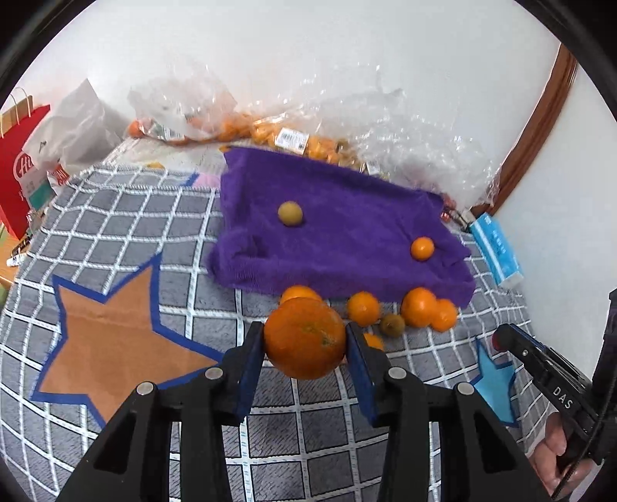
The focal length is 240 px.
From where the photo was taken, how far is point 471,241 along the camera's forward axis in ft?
1.343

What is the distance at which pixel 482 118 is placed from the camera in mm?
396

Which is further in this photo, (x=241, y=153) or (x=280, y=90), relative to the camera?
(x=280, y=90)

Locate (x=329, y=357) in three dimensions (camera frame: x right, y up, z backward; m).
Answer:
(0.011, -0.040, -0.102)

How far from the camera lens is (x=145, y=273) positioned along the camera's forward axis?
6.98 inches

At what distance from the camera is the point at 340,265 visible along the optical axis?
0.257 meters

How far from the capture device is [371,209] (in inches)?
13.78

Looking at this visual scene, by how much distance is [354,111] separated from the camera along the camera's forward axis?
37.4 centimetres

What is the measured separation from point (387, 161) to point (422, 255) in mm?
206

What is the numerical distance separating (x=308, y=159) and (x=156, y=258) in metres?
0.248

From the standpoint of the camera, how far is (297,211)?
0.842 feet

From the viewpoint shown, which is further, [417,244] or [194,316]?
[417,244]

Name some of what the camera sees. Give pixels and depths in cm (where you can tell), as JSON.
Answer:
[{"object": "small green-brown fruit", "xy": [290, 213], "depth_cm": 25.4}, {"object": "grey checked blanket", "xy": [115, 239], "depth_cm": 18.8}, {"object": "red paper bag", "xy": [22, 169]}, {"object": "purple towel", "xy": [347, 239], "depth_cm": 28.8}, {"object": "small orange", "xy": [423, 248], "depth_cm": 29.7}]

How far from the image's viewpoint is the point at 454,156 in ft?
1.035

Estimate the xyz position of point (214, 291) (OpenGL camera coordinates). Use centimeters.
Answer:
(-7.7, -1.9, -19.1)

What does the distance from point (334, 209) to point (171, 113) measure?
28.8cm

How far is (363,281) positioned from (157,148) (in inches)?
14.64

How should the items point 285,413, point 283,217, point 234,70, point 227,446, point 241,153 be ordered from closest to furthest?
point 227,446 < point 285,413 < point 283,217 < point 241,153 < point 234,70
